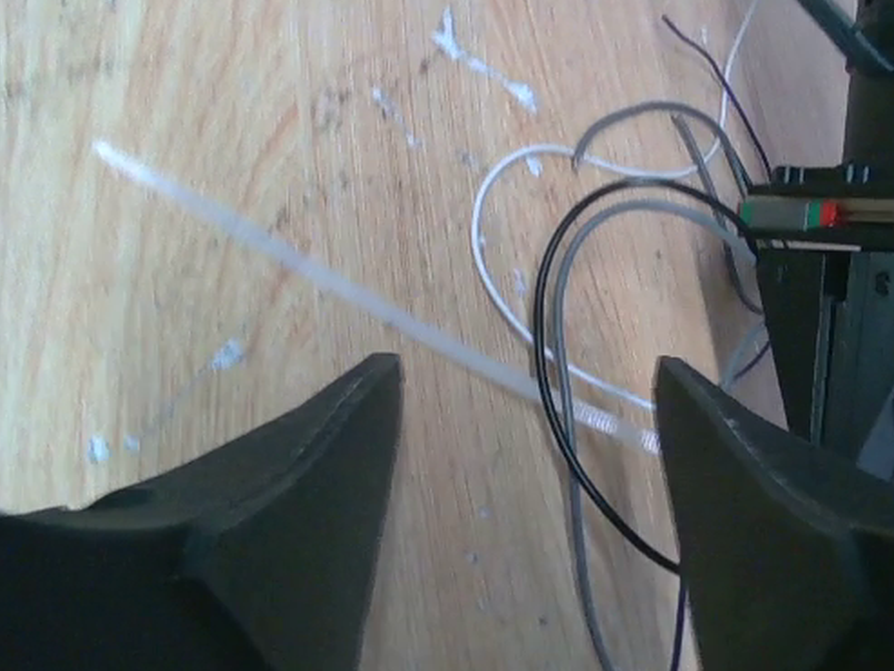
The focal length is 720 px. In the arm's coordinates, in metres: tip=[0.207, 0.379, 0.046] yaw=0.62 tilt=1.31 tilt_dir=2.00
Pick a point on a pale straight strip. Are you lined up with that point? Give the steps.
Pale straight strip: pixel (247, 233)
Where the gripper would land if lowered straight down: (436, 406)
Gap right in the image ≈ -0.051 m
Gap up in the image ≈ 0.033 m
Image right, in the arm's axes = (cos(yaw), sin(yaw)) = (cos(0.62), sin(0.62)) = (0.814, 0.581)
Image up, in the arm's axes = (-sin(yaw), cos(yaw)) = (-0.581, 0.814)
Move = gap right × image right + gap up × image up = -0.051 × (0.814, 0.581) + 0.033 × (-0.581, 0.814) = (-0.061, -0.003) m
Goal = tip + move = (0.207, 0.379) + (-0.061, -0.003) = (0.146, 0.376) m
Distance to move = √((-0.061)² + (-0.003)²) = 0.061 m
Lined up (within 0.02 m)? 0.061 ≥ 0.02, so no
